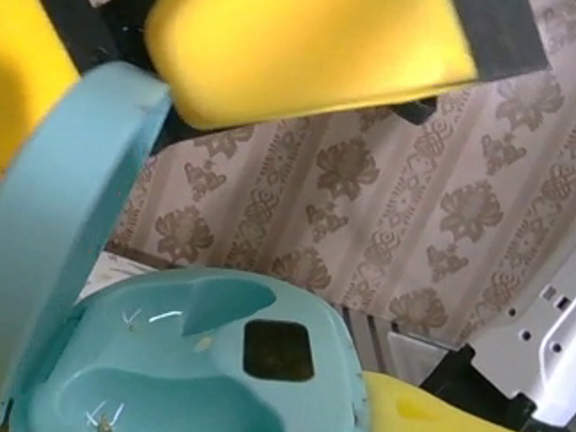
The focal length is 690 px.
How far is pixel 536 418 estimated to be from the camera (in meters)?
0.450

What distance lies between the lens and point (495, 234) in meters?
0.789

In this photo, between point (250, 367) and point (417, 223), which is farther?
point (417, 223)

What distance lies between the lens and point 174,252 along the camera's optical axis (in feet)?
2.588

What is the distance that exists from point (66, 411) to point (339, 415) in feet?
0.094

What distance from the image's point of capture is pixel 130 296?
96 mm

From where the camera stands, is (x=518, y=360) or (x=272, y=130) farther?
(x=272, y=130)

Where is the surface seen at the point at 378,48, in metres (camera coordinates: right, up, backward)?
(0.011, 0.021, -0.086)

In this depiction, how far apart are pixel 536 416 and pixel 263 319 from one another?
15.78 inches

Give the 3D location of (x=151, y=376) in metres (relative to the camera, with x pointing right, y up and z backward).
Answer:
(-0.016, -0.018, -0.079)

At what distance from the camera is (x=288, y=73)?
0.084 metres

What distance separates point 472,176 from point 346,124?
144 millimetres

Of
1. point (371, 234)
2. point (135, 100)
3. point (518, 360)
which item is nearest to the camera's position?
point (135, 100)

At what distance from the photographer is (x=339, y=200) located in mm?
768

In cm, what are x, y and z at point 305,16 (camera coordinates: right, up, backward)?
(0.2, 2.4, -8.3)

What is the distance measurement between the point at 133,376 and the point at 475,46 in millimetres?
60

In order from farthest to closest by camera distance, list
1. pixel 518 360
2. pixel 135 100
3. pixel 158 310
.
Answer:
pixel 518 360 → pixel 158 310 → pixel 135 100

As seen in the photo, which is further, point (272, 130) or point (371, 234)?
point (371, 234)

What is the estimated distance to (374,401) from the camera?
0.274 feet

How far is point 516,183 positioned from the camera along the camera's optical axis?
766mm

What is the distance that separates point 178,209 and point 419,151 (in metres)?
0.267

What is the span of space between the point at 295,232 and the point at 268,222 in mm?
32

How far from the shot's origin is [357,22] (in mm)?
84
